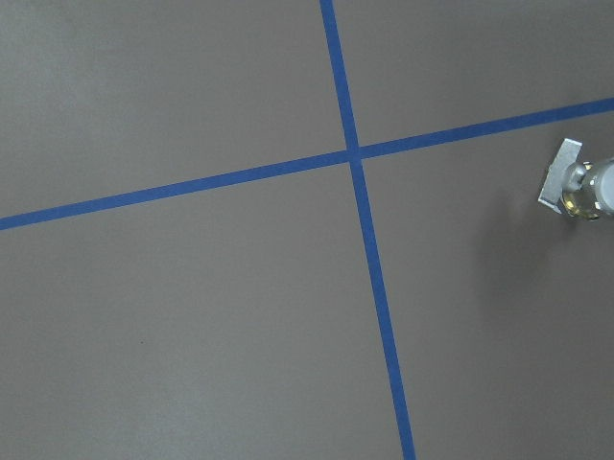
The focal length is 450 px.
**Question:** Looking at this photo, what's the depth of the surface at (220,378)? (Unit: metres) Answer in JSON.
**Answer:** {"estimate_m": 0.384}

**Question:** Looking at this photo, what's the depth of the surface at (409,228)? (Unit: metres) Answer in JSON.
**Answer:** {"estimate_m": 0.369}

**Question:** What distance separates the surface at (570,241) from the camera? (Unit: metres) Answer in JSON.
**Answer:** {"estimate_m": 0.361}

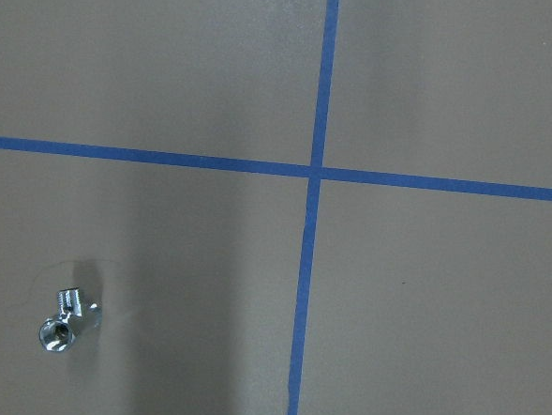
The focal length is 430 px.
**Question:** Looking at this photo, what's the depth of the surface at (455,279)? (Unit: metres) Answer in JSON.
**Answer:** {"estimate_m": 0.363}

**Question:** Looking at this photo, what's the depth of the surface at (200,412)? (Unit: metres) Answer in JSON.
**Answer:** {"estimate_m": 0.367}

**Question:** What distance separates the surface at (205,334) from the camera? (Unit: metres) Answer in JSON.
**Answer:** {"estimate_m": 0.365}

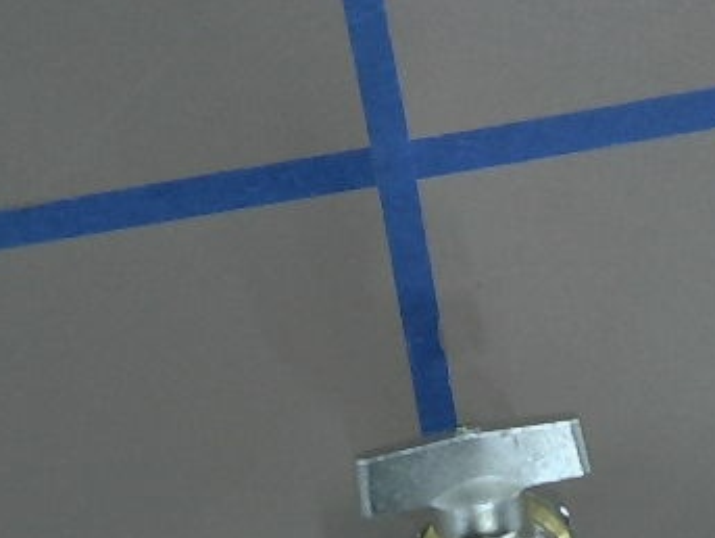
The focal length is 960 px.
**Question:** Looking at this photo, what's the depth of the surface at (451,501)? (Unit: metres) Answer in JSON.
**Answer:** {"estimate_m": 0.200}

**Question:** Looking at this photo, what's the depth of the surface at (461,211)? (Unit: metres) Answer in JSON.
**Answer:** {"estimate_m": 0.244}

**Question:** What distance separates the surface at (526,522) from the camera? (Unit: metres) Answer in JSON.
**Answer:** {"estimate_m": 0.201}

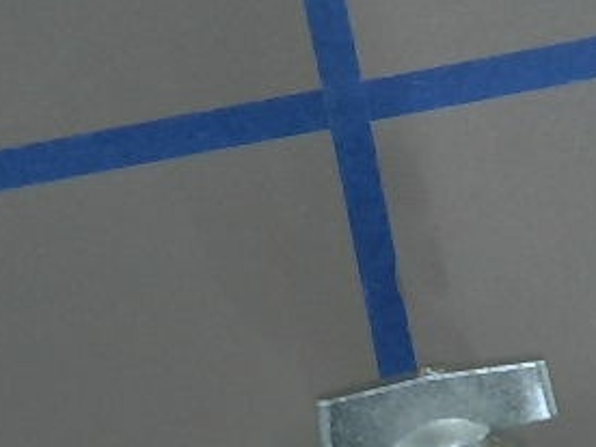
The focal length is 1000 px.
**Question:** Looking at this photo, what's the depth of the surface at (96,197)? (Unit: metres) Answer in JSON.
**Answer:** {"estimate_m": 0.260}

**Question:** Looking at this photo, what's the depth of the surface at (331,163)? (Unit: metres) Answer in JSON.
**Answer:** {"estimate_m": 0.251}

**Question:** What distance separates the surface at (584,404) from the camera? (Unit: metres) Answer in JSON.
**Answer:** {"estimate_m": 0.253}

